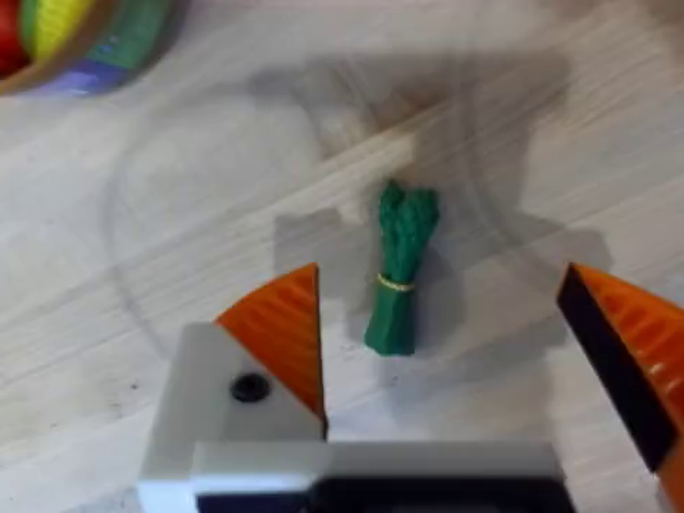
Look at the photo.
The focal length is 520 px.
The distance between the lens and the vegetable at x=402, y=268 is 27.8cm.
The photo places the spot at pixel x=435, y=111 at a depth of 28.5cm.
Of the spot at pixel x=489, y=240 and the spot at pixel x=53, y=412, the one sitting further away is the spot at pixel x=53, y=412.
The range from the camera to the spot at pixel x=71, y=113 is 30.0cm.
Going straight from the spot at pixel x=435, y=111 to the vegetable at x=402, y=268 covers 8.7cm.
